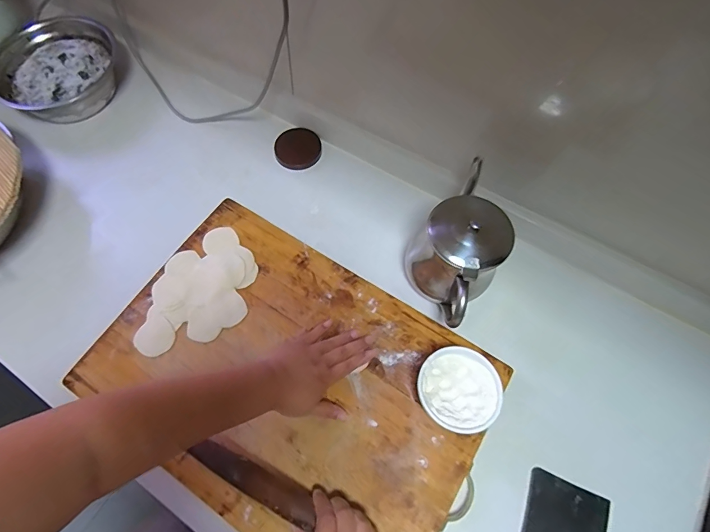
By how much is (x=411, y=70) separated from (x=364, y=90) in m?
0.079

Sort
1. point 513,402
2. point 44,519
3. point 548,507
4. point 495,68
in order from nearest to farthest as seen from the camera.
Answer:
1. point 44,519
2. point 548,507
3. point 513,402
4. point 495,68

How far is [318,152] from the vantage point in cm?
70.8

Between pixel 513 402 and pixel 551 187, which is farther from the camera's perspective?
pixel 551 187

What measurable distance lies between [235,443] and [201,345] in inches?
5.35

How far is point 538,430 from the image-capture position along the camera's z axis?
1.823ft

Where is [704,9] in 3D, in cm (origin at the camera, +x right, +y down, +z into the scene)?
(42.1, -31.3, 53.6)

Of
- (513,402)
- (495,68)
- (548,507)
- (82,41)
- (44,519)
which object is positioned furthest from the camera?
(82,41)

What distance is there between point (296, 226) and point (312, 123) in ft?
0.655

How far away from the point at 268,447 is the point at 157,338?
0.211 metres

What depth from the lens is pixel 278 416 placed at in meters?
0.511

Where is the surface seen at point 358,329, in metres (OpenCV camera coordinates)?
(0.002, 0.089, 0.564)

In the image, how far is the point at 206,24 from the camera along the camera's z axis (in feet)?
2.851

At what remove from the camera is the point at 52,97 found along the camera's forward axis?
0.645m

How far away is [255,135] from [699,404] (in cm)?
76.0

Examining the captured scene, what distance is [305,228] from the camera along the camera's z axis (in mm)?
652

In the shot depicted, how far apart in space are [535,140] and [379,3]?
313mm

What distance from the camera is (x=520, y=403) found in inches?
22.53

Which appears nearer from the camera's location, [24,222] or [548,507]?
[548,507]

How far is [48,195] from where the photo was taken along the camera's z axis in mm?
631

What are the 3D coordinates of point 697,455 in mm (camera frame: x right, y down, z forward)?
(424, 237, 548)

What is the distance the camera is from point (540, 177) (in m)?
0.662

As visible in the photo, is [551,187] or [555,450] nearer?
[555,450]
